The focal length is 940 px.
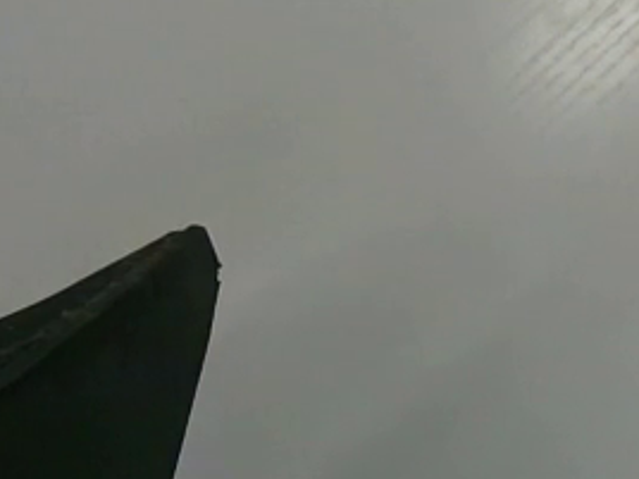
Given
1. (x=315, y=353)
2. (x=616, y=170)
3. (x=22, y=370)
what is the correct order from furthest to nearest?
(x=315, y=353) > (x=616, y=170) > (x=22, y=370)

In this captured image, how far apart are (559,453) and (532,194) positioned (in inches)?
3.71

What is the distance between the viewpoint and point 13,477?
0.100 metres

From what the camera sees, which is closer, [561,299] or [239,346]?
[561,299]

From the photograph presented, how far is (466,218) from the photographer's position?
1.103ft

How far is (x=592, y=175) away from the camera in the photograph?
1.071 ft

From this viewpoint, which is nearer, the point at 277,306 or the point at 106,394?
the point at 106,394

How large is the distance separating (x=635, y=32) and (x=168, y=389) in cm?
24.2

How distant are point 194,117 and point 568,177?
0.138 metres

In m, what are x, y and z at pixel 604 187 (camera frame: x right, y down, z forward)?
(0.102, -0.018, 0.326)

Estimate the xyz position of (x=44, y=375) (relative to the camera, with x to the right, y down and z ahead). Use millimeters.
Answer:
(-28, 14, 105)

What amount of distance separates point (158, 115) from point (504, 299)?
0.142m

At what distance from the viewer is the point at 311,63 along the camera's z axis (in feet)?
1.123

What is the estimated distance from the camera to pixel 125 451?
0.126m

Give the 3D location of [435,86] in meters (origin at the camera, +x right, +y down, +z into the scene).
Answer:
(0.042, -0.055, 0.335)

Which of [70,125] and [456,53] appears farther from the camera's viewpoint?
[70,125]

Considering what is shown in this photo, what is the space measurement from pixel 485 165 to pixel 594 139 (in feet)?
0.134

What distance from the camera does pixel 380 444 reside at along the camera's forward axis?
0.349 metres

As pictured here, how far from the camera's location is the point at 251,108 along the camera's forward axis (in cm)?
34.8

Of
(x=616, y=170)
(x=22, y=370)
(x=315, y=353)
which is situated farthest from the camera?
(x=315, y=353)

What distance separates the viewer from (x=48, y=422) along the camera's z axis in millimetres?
107

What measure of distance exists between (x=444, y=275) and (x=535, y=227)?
0.037 metres

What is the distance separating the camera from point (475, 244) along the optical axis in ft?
1.103
